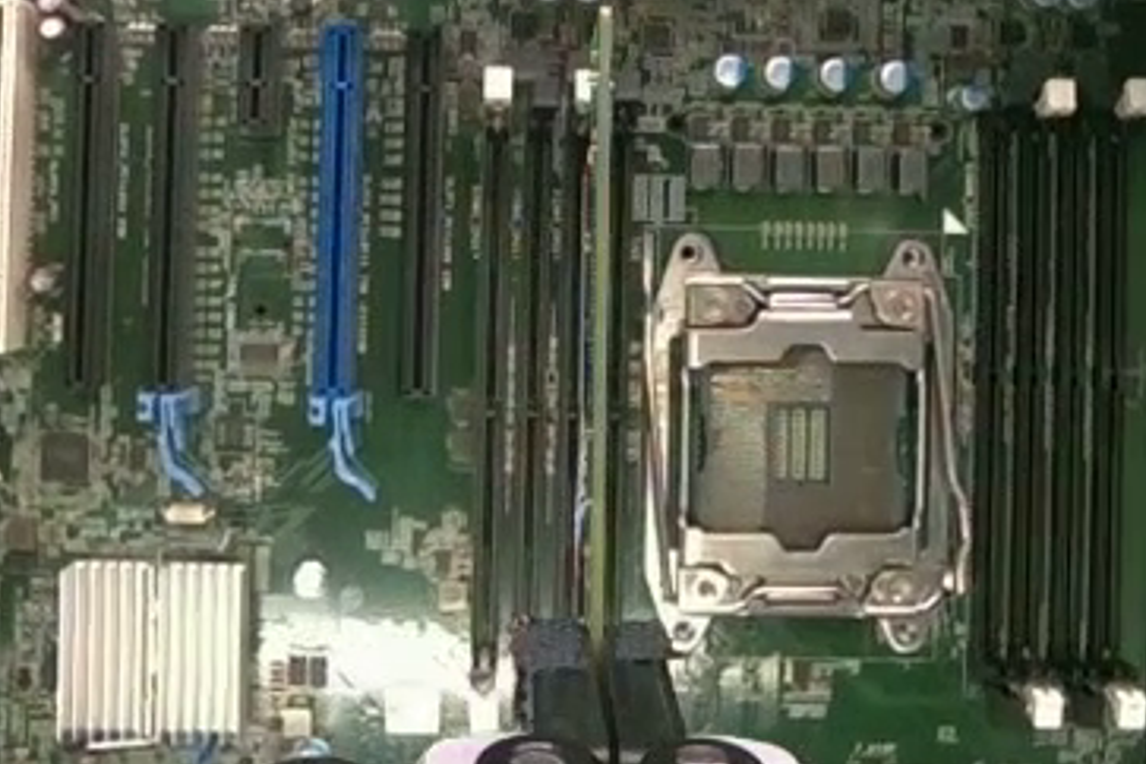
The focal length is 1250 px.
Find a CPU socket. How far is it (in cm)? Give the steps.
Position in the image: (803, 481)
Endpoints: (806, 279), (806, 614)
Span in pixels = 614 - 279 = 335 px
Actual span ≈ 8.3 cm
Distance = focal length · actual span / span in pixels = 1250 · 8.3 / 335 = 31.0 cm
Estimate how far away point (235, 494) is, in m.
0.310
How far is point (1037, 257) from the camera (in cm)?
31.4
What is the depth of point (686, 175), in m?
0.315
